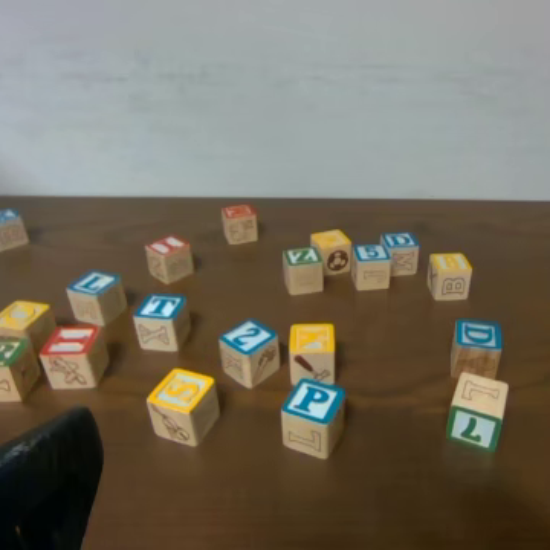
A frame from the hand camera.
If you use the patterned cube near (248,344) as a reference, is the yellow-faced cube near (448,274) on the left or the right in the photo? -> right
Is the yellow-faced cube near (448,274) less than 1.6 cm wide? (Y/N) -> N
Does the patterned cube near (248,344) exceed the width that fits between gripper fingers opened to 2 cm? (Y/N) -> Y
